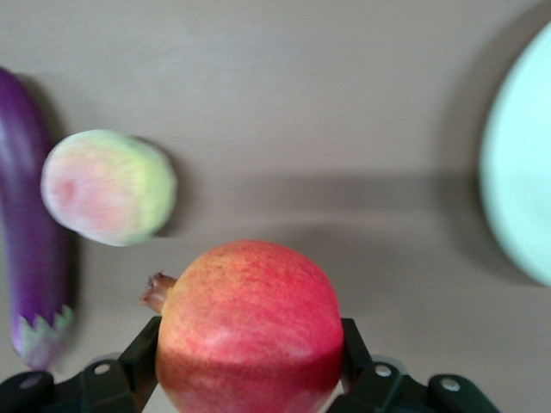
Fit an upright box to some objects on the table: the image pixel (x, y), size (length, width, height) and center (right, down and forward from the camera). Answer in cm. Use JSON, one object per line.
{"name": "green pink peach", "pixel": [110, 188], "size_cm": [7.3, 6.3, 6.6], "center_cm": [-10.3, -1.6, 22.5]}

